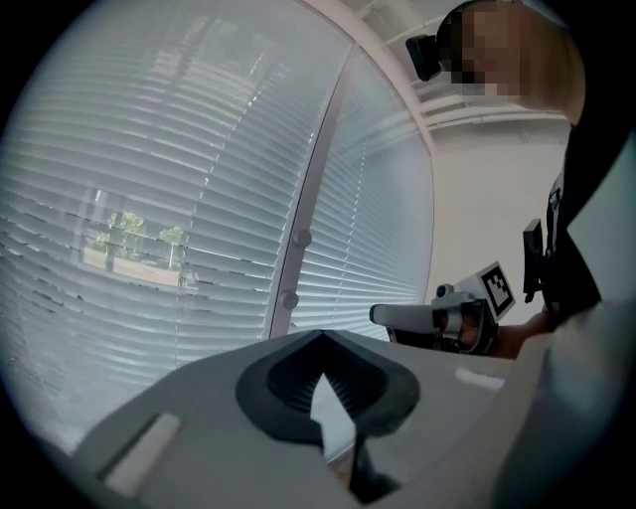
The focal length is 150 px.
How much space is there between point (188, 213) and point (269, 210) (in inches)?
5.56

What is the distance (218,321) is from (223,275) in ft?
0.274

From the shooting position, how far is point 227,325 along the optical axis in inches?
9.09

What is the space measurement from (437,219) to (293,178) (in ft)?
3.969

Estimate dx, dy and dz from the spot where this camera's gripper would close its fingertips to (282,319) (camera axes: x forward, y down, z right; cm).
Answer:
(17.6, 8.1, -8.4)

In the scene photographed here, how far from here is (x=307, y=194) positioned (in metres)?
0.306

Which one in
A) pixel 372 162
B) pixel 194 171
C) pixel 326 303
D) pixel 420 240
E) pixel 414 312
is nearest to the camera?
pixel 414 312

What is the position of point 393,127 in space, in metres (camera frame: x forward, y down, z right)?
(0.600, -0.657, 0.380)

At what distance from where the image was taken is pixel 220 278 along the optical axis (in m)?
0.225

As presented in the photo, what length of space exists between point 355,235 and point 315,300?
0.713 feet

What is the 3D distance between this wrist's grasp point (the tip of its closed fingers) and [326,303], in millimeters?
275

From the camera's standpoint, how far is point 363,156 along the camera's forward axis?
0.442 m

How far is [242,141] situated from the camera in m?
0.226

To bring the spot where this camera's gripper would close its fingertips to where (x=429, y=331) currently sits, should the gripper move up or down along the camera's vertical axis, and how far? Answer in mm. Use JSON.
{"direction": "down", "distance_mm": 25}

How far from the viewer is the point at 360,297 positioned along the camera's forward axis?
46.2cm

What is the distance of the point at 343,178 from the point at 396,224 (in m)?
0.338

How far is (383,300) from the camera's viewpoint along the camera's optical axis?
555mm

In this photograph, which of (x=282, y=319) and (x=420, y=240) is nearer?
(x=282, y=319)

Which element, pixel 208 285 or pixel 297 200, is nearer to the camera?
pixel 208 285

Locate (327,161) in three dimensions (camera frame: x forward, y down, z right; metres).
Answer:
(0.348, -0.235, 0.019)

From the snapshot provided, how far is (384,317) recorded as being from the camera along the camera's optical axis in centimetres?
14.4

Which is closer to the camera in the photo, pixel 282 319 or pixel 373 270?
pixel 282 319

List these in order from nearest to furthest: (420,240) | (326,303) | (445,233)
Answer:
(326,303) < (420,240) < (445,233)

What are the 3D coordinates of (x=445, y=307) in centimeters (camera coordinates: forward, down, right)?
(12.3, 5.6, 13.0)

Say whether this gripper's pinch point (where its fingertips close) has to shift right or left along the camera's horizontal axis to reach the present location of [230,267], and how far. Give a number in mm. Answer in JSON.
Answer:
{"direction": "left", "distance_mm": 162}

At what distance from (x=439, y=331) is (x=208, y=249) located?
1.086ft

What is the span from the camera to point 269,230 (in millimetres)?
274
